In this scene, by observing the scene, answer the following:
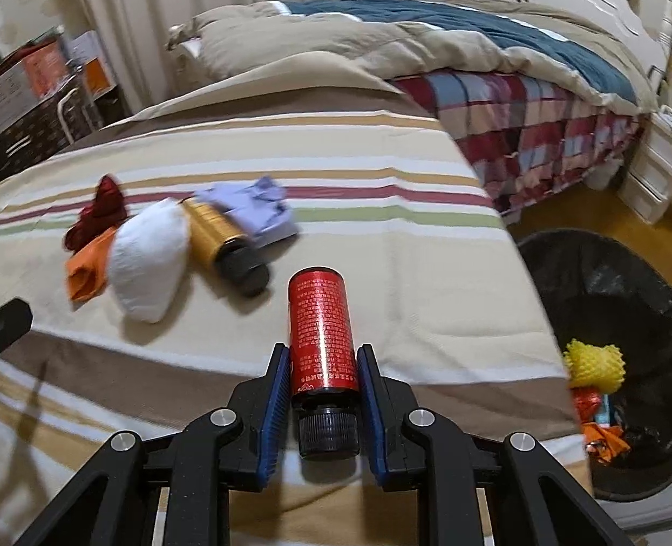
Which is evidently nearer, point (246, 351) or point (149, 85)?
point (246, 351)

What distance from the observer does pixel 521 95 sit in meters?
0.51

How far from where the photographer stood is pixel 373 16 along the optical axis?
21.54 inches

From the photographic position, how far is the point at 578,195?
1.24 metres

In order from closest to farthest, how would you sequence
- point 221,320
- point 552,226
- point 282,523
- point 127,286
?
point 282,523 → point 127,286 → point 221,320 → point 552,226

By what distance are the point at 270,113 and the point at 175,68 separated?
1.66 meters

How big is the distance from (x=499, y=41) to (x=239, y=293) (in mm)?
650

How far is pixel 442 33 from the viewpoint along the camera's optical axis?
38.2 centimetres

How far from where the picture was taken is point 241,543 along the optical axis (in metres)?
0.08

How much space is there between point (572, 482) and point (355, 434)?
2.68 inches

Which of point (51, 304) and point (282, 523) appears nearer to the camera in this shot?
point (282, 523)

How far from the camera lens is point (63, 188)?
24.5 centimetres

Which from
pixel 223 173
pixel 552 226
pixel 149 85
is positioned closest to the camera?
pixel 223 173

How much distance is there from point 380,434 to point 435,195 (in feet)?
0.52

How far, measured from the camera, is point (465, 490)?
54 millimetres

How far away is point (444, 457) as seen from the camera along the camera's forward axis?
64 mm

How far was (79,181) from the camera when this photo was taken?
248 mm

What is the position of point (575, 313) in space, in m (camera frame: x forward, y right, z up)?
(0.295, 0.263, -0.044)

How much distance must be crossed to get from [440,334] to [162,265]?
0.12 metres

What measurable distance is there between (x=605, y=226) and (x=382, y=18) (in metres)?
1.28

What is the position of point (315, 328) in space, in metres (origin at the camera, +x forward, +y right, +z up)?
(0.115, -0.007, -0.019)

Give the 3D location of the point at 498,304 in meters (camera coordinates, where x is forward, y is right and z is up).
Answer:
(0.144, 0.077, -0.015)

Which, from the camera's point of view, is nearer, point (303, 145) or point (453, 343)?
point (453, 343)
